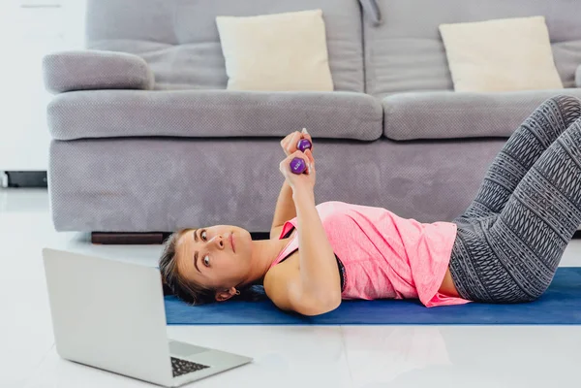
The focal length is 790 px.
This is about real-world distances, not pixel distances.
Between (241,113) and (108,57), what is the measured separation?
0.54m

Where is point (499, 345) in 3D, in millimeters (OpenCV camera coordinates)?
(458, 332, 1726)

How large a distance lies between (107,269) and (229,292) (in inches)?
24.6

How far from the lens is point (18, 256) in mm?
2684

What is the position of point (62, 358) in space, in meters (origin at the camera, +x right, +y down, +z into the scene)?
(-0.48, 0.35, 1.67)

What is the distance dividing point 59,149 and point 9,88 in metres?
1.80

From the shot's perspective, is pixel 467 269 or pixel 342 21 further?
pixel 342 21

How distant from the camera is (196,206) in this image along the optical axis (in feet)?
9.36

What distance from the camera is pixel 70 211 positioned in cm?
284

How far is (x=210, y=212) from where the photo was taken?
2.85 meters

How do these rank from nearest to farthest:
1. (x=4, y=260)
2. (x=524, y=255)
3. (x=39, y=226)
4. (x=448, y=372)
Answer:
1. (x=448, y=372)
2. (x=524, y=255)
3. (x=4, y=260)
4. (x=39, y=226)

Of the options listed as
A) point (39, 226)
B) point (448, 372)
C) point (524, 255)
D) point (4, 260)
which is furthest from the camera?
point (39, 226)

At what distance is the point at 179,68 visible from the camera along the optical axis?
11.5 feet

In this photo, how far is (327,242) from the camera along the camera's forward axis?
70.0 inches

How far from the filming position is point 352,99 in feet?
9.30

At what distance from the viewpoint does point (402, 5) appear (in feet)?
12.0

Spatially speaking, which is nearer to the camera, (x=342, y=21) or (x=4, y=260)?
(x=4, y=260)

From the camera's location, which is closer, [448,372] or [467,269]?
[448,372]

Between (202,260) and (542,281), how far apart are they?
84 centimetres

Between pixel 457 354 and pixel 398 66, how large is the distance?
2.14m

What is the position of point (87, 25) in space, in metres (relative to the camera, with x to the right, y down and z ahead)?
(-0.91, -0.75, 3.52)

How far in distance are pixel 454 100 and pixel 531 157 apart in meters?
0.76

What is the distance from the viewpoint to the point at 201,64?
11.5ft
